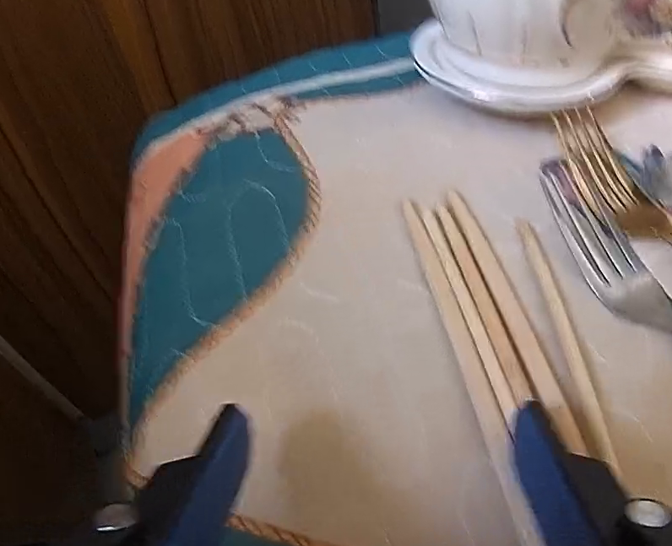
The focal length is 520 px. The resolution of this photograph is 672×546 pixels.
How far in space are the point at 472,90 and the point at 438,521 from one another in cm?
16.5

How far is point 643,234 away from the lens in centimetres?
16.5

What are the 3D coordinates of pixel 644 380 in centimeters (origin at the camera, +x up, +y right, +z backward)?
(-3.1, 9.0, -13.1)

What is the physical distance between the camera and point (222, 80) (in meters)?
0.419

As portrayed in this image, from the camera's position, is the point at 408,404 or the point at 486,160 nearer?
the point at 408,404

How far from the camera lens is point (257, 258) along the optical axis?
0.185 meters

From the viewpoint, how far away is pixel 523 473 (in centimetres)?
10.3

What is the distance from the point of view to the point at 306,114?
0.237m

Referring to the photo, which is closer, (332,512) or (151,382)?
(332,512)

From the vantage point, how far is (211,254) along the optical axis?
7.43 inches

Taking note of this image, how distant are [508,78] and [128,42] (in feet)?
0.998

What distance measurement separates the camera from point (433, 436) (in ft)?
0.438

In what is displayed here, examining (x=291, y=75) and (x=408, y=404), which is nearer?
(x=408, y=404)

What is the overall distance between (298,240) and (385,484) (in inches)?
3.72

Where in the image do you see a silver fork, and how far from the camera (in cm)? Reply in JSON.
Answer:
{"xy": [645, 306], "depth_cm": 14.7}

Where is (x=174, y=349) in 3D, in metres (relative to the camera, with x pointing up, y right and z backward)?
(-0.025, -0.053, -0.164)

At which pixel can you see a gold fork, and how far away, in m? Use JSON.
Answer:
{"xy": [593, 156], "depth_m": 0.193}

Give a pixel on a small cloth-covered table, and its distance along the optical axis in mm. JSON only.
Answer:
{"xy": [349, 257], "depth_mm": 180}

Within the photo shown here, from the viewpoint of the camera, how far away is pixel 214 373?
0.157 metres

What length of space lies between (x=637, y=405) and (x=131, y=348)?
166 millimetres
